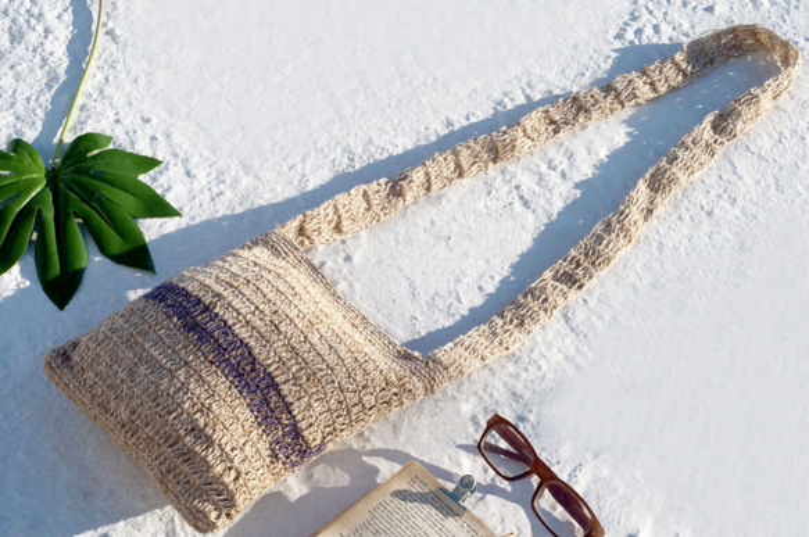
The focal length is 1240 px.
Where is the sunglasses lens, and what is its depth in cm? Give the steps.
Location: (507, 451)
Opposite edges: (489, 432), (525, 472)
Apparent span = √((525 − 489)² + (472 − 432)²) = 54 px
Physical span ≈ 4.7 cm
Depth = focal length × physical span ÷ apparent span = 1240 × 4.7 ÷ 54 = 107.9 cm
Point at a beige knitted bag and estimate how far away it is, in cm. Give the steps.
Location: (311, 348)
Opposite edges: (111, 437), (799, 54)
Apparent span = √((799 − 111)² + (437 − 54)²) = 787 px
Physical span ≈ 65.9 cm
Depth = focal length × physical span ÷ apparent span = 1240 × 65.9 ÷ 787 = 103.8 cm
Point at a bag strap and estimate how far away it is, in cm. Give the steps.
Location: (540, 133)
Opposite edges: (303, 246), (798, 58)
Apparent span = √((798 − 303)² + (246 − 58)²) = 529 px
Physical span ≈ 52.8 cm
Depth = focal length × physical span ÷ apparent span = 1240 × 52.8 ÷ 529 = 123.8 cm
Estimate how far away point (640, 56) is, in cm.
135.3
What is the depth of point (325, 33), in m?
1.362
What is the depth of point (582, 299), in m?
1.177
